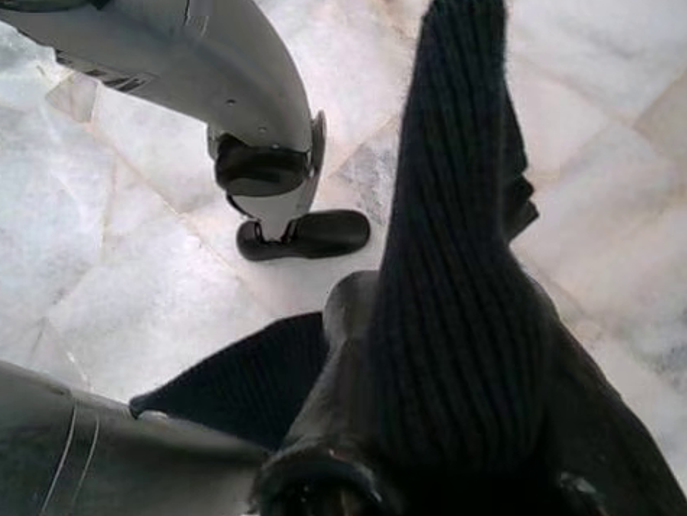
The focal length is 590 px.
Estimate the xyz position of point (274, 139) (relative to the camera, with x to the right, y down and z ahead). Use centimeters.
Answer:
(-5.0, -8.6, 42.5)

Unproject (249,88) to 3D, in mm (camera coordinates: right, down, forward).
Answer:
(-56, -102, 355)

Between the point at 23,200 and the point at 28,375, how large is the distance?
2.305 feet

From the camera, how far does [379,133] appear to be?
2.695 ft

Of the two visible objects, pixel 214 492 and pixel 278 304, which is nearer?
pixel 214 492

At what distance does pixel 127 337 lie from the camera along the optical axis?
2.590 ft

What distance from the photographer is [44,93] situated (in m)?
0.918

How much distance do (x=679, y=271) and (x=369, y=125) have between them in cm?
47.3

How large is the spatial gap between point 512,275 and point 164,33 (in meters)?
0.275

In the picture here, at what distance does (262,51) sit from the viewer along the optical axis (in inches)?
13.79

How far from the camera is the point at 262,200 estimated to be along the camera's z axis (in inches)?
20.19

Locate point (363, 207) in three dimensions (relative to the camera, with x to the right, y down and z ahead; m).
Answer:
(0.029, -0.070, 0.796)

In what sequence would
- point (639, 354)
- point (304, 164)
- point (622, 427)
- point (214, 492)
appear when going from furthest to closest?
point (639, 354)
point (304, 164)
point (214, 492)
point (622, 427)

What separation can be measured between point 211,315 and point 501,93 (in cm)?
75.4

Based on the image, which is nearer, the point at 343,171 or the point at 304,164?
the point at 304,164

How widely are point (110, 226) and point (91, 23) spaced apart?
617 millimetres

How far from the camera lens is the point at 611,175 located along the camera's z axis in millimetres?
797

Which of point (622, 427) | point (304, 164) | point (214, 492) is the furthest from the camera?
point (304, 164)

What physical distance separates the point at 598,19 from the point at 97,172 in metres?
0.776

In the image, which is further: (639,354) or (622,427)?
(639,354)

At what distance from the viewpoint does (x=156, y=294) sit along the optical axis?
800mm

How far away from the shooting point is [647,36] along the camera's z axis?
0.838 metres

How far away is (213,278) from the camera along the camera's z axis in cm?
79.6
